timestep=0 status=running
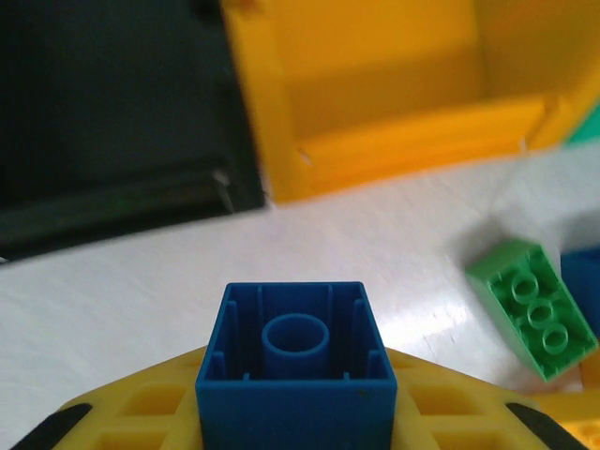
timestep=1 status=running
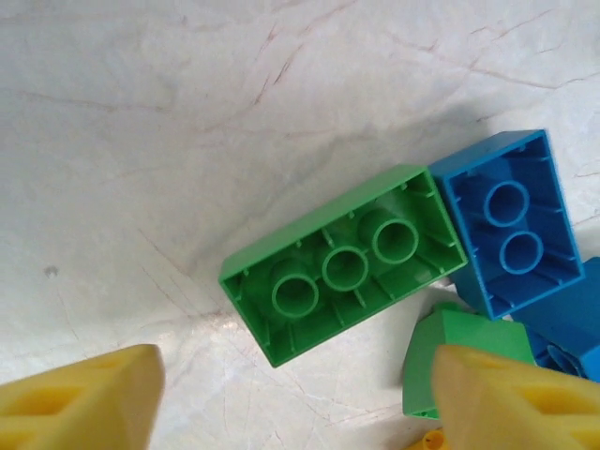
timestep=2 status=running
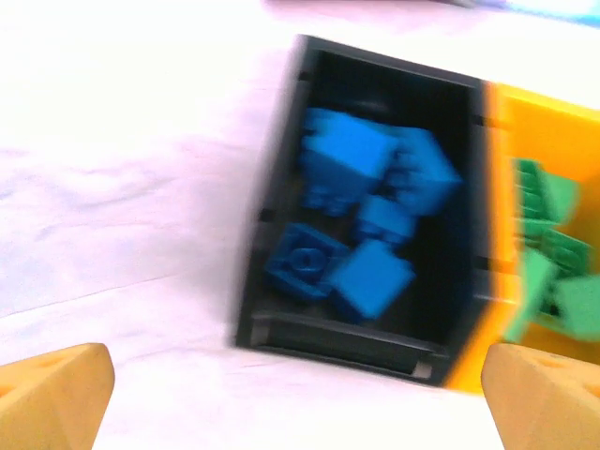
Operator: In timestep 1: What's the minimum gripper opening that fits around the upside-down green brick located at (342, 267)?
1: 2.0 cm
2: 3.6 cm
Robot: 2
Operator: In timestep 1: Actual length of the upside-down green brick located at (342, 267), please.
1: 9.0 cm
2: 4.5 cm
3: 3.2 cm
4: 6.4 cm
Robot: 4
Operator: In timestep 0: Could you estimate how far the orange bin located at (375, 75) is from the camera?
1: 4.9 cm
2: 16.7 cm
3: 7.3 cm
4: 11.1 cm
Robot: 2
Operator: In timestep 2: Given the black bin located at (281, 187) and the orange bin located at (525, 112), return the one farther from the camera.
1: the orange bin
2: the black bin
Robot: 1
